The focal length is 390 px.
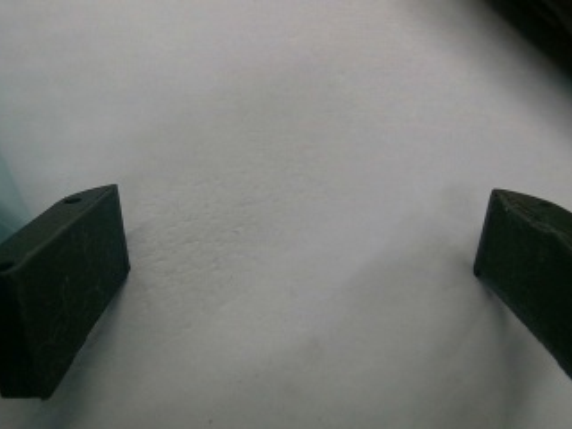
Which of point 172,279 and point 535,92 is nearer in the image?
point 172,279

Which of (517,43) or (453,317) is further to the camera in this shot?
(517,43)

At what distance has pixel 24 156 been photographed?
0.360 ft

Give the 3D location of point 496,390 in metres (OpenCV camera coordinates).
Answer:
(0.049, 0.041, 0.090)

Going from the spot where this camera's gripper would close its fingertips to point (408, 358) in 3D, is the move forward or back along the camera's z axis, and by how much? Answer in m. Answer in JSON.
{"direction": "back", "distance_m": 0.020}

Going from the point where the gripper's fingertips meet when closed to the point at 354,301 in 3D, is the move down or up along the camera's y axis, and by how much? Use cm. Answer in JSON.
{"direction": "down", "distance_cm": 2.0}

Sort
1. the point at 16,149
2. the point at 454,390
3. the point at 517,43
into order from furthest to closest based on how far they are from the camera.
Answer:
the point at 517,43 → the point at 16,149 → the point at 454,390

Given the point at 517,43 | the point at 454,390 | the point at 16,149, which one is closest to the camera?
the point at 454,390

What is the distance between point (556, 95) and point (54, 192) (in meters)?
0.159

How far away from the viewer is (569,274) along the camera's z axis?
66 mm

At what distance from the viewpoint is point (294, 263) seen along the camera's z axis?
101mm

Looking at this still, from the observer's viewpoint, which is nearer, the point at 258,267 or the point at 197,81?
the point at 258,267

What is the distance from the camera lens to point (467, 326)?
0.096m

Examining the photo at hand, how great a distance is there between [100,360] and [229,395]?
0.102ft

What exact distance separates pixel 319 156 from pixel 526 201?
54mm

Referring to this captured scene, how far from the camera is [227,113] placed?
119mm

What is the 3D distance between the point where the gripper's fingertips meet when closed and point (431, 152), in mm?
42

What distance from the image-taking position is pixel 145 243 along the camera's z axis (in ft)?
0.331

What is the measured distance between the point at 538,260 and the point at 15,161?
132 mm

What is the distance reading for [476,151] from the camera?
11.8 centimetres

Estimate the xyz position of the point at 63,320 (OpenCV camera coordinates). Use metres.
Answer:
(-0.038, 0.018, 0.066)

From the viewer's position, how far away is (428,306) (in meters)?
0.098

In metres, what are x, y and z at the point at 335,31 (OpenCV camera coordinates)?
(0.017, -0.064, 0.136)

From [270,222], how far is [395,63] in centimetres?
7.2

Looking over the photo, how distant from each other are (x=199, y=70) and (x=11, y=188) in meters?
0.065

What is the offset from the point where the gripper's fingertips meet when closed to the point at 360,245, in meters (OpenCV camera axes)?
(0.012, 0.006, -0.008)

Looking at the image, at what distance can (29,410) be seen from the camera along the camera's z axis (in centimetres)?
7.9
